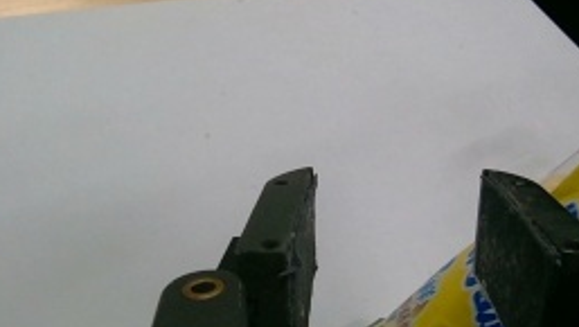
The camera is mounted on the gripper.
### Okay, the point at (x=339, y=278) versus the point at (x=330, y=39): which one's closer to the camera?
The point at (x=339, y=278), by the look of it.

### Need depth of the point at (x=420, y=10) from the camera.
It's roughly 0.501 metres from the lens.

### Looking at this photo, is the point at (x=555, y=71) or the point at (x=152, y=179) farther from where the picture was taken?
My answer is the point at (x=555, y=71).

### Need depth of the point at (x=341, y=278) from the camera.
It's about 0.277 metres away.

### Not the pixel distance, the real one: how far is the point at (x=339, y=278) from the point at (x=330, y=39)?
Estimated: 0.217 metres.

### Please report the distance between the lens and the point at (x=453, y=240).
0.324 metres, roughly.

